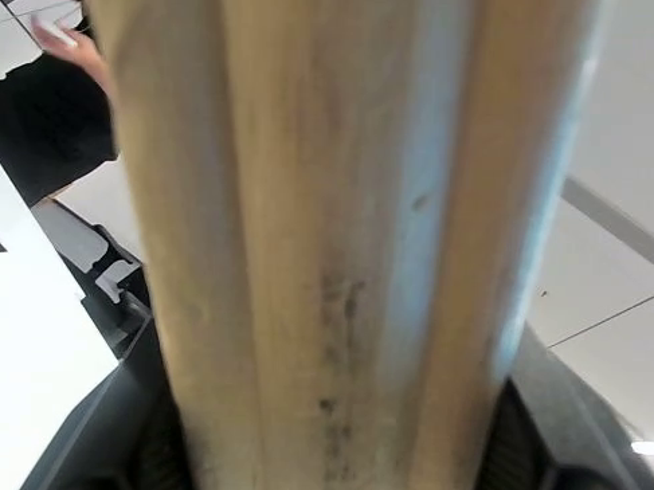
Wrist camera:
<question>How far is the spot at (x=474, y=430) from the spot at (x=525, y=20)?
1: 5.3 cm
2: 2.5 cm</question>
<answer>1</answer>
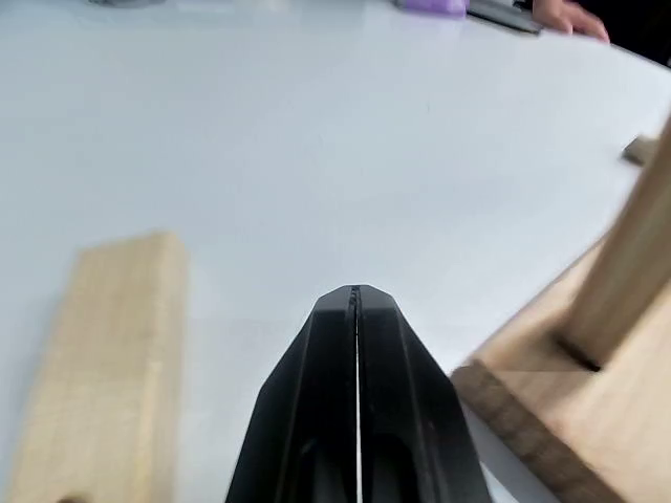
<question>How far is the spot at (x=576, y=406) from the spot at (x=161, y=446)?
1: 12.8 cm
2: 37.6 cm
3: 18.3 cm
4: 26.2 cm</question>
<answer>1</answer>
